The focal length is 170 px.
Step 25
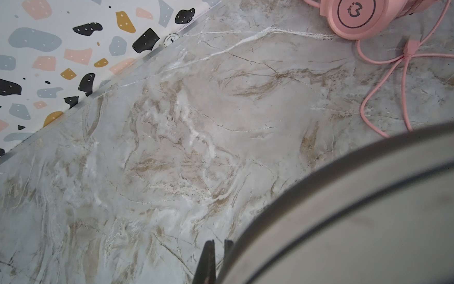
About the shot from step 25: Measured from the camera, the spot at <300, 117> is 0.294 m away.
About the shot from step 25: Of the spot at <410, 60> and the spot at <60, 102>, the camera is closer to the spot at <410, 60>.
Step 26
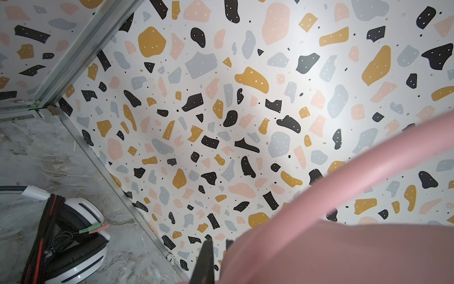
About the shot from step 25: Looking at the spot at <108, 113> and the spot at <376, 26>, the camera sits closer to the spot at <376, 26>.
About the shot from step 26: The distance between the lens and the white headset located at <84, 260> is 0.291 m.
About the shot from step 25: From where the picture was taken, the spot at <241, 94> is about 0.320 m away.
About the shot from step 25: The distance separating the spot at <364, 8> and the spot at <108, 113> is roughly 0.459 m.
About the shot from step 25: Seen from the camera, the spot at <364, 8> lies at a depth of 0.269 m.
